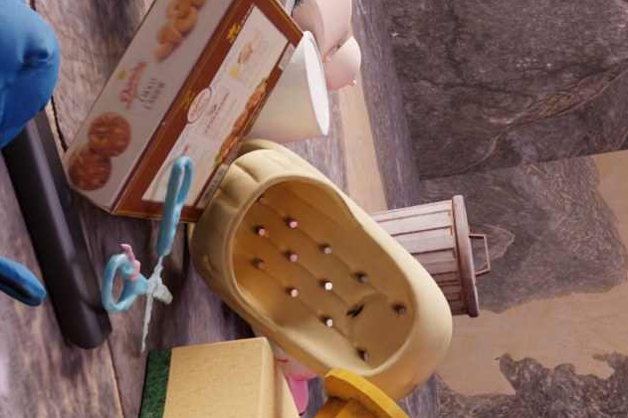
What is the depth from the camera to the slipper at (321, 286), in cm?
58.1
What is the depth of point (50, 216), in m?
0.444
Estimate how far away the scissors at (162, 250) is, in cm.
51.4
